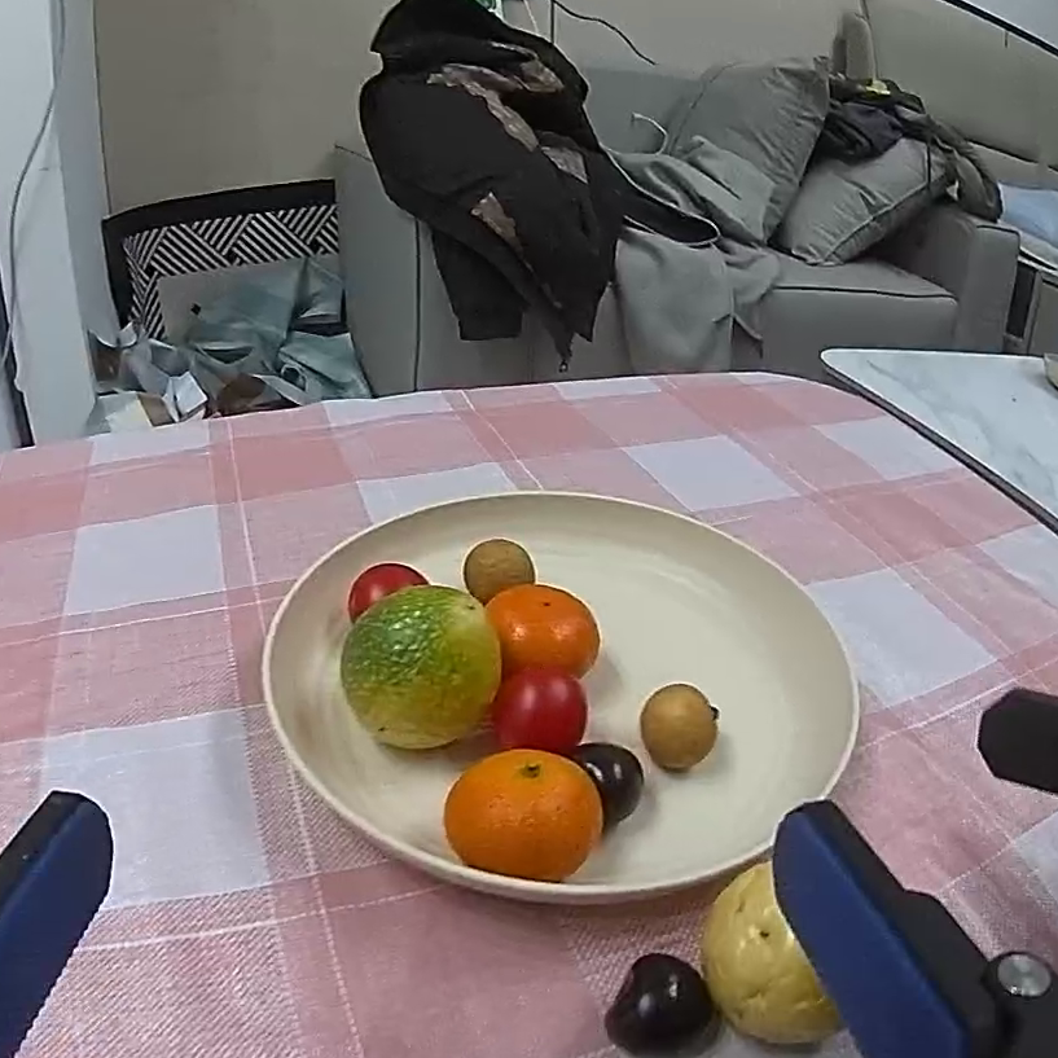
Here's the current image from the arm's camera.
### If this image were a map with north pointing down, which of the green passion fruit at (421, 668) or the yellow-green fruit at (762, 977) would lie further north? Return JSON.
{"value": "the yellow-green fruit"}

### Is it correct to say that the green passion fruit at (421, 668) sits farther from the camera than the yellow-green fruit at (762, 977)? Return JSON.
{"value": "yes"}

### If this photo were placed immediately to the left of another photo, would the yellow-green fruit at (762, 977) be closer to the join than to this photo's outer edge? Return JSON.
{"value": "yes"}

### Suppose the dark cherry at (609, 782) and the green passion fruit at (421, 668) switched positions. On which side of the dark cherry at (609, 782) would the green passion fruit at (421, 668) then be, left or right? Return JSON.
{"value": "right"}

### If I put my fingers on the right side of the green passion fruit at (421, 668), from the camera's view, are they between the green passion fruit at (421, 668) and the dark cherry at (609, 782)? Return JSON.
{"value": "yes"}

